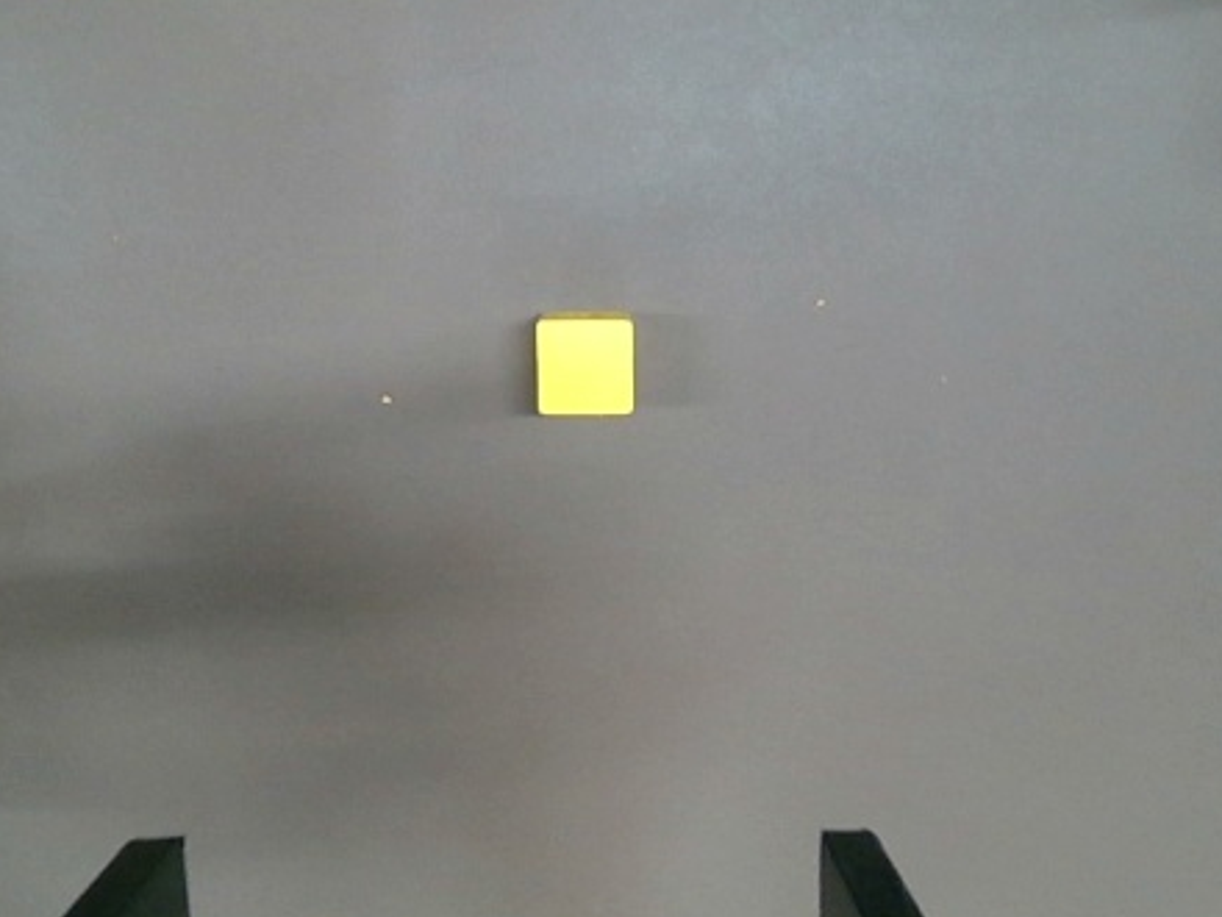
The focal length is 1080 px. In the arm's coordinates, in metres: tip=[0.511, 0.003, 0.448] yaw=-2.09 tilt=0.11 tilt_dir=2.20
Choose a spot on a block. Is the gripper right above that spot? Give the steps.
Block: at (584, 365)
Spot straight below the gripper: (581, 410)
Offset right in the picture ≈ 0.001 m
Offset up in the picture ≈ 0.024 m
Picture right, in the arm's axes = (cos(yaw), sin(yaw)) = (cos(-2.09), sin(-2.09)) = (-0.496, -0.868)
Picture up, in the arm's axes = (-sin(yaw), cos(yaw)) = (0.868, -0.496)
Move = offset right × picture right + offset up × picture up = 0.001 × (-0.496, -0.868) + 0.024 × (0.868, -0.496) = (0.020, -0.013) m
Goal = tip + move = (0.511, 0.003) + (0.020, -0.013) = (0.531, -0.010) m
Distance to move = √(0.020² + (-0.013)²) = 0.024 m
Lined up (within 0.02 m)? 0.024 ≥ 0.02, so no
